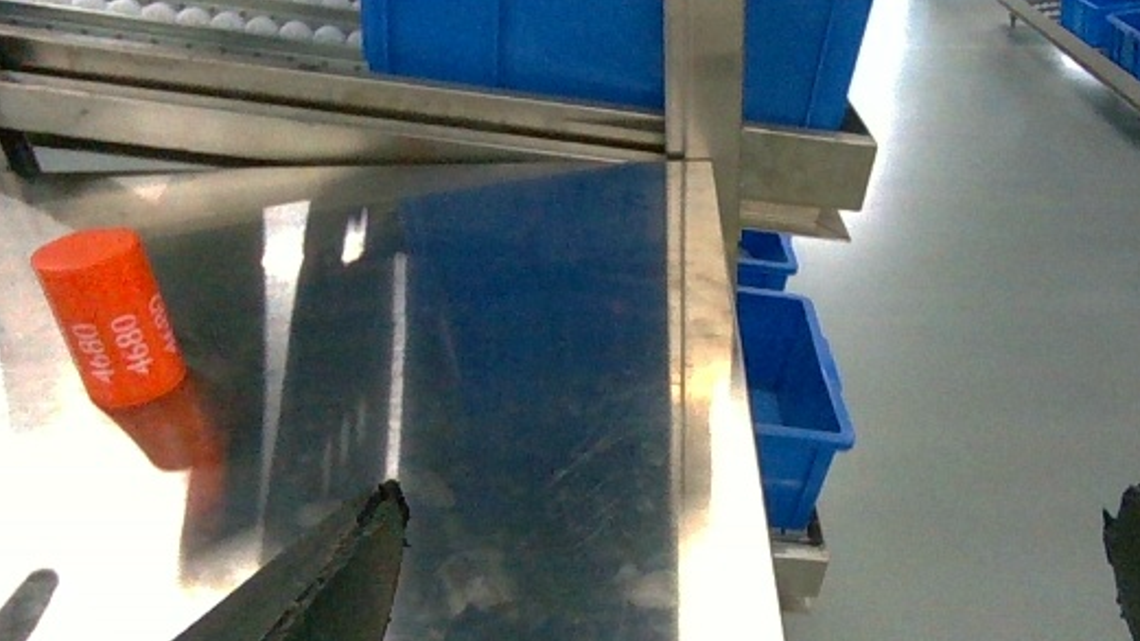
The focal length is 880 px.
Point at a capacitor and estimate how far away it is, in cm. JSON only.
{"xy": [110, 318], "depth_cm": 43.2}
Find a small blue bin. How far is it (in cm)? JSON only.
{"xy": [799, 401], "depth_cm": 127.5}
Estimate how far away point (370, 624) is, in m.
0.09
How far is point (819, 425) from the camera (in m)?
1.17
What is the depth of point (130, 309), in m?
0.44
